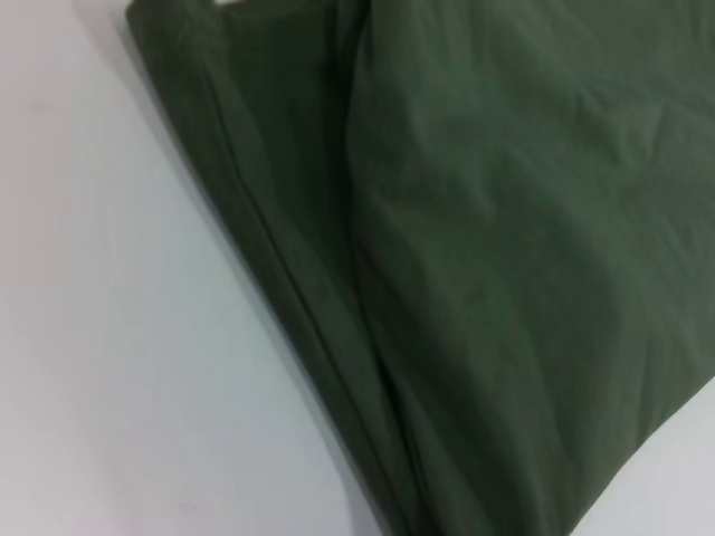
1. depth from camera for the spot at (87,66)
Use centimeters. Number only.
20.0
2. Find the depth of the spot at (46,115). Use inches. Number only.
7.4
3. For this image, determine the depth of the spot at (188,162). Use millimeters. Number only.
208
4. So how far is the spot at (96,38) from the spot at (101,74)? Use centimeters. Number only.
1.3
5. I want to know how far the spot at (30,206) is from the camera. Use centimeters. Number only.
17.8
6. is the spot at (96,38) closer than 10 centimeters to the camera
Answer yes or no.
no
